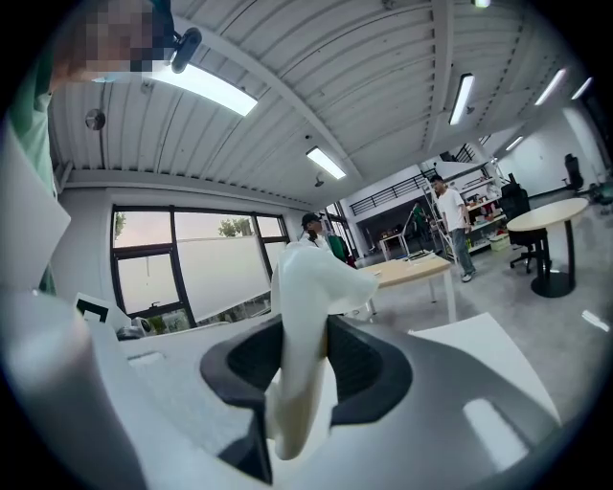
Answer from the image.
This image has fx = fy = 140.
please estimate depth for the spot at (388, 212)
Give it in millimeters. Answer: 4988 millimeters
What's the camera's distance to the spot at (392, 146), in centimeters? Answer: 255.7 centimeters
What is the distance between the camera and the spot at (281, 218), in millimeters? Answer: 3860 millimeters
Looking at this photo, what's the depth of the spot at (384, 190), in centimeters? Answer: 490.5 centimeters
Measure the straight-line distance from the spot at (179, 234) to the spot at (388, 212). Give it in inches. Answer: 237.1 inches
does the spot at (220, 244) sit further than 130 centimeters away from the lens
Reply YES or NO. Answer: YES
